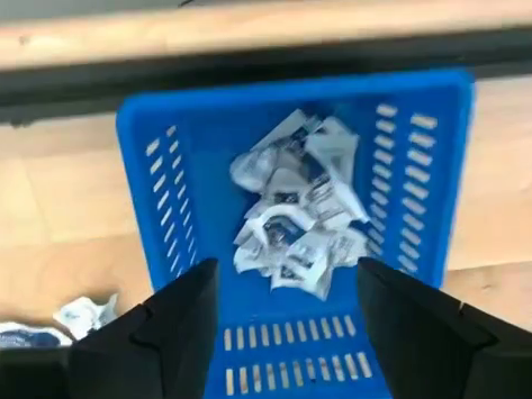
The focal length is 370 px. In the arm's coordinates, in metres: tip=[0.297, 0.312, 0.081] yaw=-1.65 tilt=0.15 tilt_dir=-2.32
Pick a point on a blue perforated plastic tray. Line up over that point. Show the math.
Blue perforated plastic tray: at (292, 350)
Spot straight below the gripper: (258, 186)
Error right in the image ~ 0.017 m
Error up in the image ~ -0.092 m
Image right, in the arm's axes = (cos(yaw), sin(yaw)) = (cos(-1.65), sin(-1.65)) = (-0.079, -0.997)
Image up, in the arm's axes = (-sin(yaw), cos(yaw)) = (0.997, -0.079)
Move = error right * image right + error up * image up = 0.017 * (-0.079, -0.997) + (-0.092) * (0.997, -0.079) = (-0.093, -0.010) m
Goal = tip + move = (0.297, 0.312) + (-0.093, -0.010) = (0.204, 0.302) m
Length of the move = sqrt((-0.093)**2 + (-0.010)**2) = 0.094 m
Lined up to begin with (within 0.02 m)? 0.094 >= 0.02, so no
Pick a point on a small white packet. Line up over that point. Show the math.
Small white packet: at (14, 335)
Spot straight below the gripper: (258, 186)
Error right in the image ~ -0.137 m
Error up in the image ~ -0.089 m
Image right, in the arm's axes = (cos(yaw), sin(yaw)) = (cos(-1.65), sin(-1.65)) = (-0.079, -0.997)
Image up, in the arm's axes = (-sin(yaw), cos(yaw)) = (0.997, -0.079)
Move = error right * image right + error up * image up = -0.137 * (-0.079, -0.997) + (-0.089) * (0.997, -0.079) = (-0.078, 0.144) m
Goal = tip + move = (0.297, 0.312) + (-0.078, 0.144) = (0.219, 0.456) m
Length of the move = sqrt((-0.078)**2 + 0.144**2) = 0.164 m
Lined up to begin with (within 0.02 m)? 0.164 >= 0.02, so no
